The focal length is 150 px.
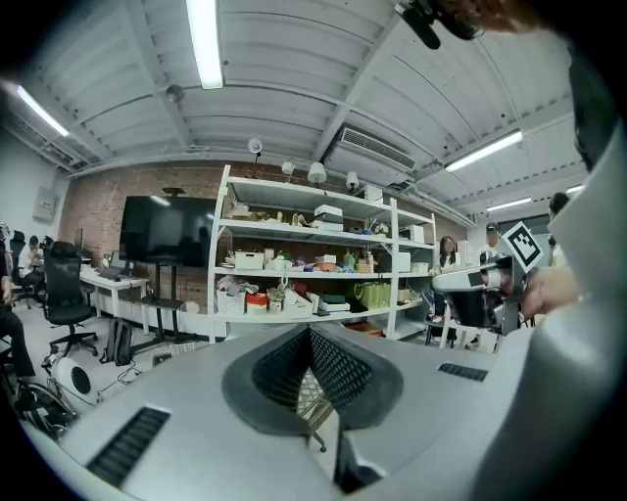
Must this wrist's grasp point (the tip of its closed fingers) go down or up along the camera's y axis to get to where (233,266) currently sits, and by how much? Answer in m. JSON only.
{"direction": "down", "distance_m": 0.081}

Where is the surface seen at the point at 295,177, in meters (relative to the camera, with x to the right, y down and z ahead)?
(-0.208, -1.098, 2.070)

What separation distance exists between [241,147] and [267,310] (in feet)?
7.95

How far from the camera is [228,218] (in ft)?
4.25

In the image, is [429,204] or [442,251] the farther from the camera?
[429,204]

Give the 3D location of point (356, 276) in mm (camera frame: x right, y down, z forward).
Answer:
(490, 269, 1500)

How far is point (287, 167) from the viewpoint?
1.47 meters

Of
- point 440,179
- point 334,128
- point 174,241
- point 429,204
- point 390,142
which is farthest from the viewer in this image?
point 429,204

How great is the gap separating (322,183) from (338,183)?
287 mm

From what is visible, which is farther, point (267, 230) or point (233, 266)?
point (267, 230)

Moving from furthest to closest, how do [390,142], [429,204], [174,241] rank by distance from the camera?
[429,204] → [390,142] → [174,241]

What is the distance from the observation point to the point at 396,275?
167.5 cm

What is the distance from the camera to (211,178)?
1.73m

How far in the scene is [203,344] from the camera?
4.751ft

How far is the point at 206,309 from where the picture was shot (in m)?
1.61

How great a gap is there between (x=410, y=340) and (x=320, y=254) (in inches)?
75.35

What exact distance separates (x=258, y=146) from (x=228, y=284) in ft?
4.67

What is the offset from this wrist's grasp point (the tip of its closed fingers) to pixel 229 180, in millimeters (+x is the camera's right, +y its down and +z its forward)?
(-743, -707, 1089)

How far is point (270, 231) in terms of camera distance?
1.53 meters

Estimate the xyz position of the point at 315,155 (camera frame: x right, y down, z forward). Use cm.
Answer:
(9.9, -143.6, 198.4)

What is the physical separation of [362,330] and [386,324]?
48.7 centimetres

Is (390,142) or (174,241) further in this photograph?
(390,142)

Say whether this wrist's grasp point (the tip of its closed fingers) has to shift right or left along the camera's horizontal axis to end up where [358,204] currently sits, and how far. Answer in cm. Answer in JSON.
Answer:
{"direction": "right", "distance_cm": 57.1}

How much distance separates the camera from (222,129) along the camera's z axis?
1552mm

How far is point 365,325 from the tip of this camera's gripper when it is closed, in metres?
2.16

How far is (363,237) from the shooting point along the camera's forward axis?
1553mm

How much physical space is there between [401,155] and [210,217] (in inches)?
100.51
